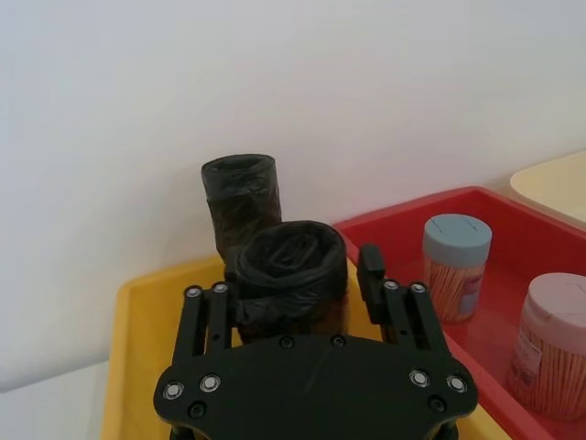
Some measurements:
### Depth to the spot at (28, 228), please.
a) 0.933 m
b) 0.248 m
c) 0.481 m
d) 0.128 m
b

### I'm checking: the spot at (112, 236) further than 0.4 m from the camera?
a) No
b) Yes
a

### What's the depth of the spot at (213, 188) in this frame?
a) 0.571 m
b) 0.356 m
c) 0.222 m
c

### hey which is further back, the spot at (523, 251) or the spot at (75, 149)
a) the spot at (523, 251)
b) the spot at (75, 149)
a

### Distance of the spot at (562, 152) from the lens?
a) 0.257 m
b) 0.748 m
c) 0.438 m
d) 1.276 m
c

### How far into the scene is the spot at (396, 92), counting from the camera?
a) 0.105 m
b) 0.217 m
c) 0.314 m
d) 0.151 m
c

